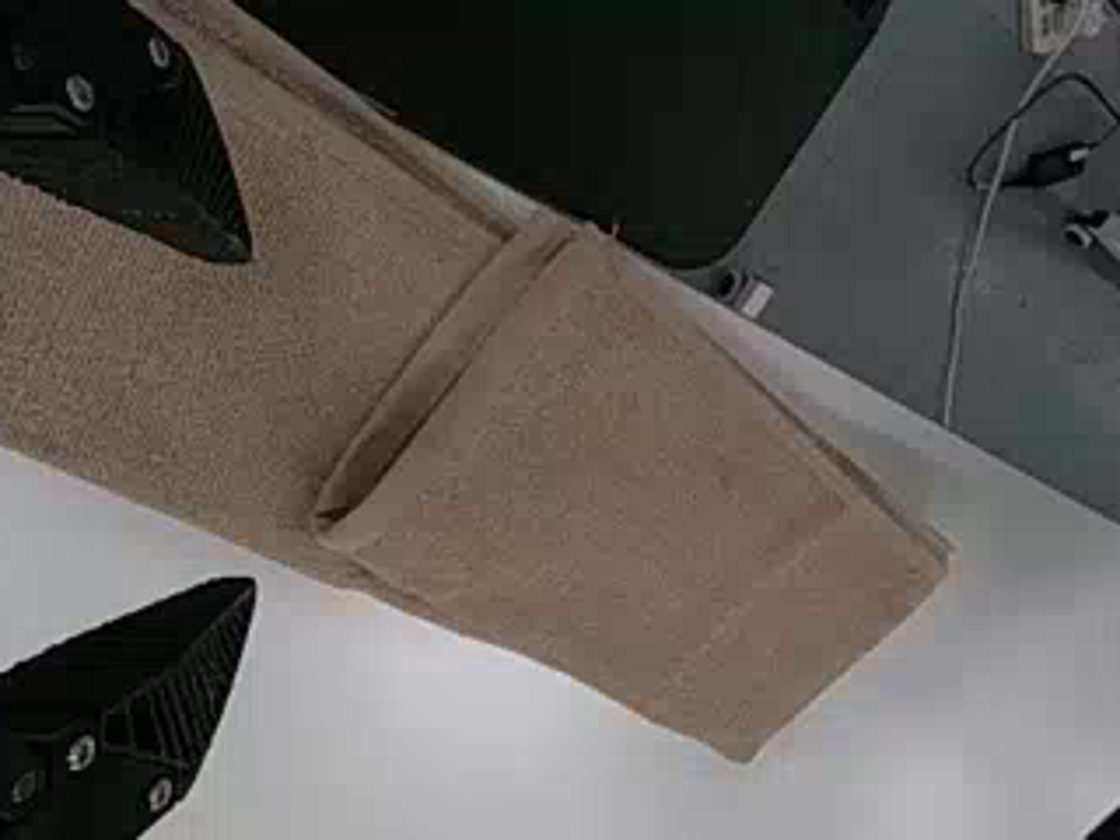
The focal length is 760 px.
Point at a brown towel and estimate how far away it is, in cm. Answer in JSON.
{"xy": [421, 393], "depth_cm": 29.2}
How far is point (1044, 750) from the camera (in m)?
0.579
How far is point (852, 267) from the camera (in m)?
1.293
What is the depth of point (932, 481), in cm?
40.9
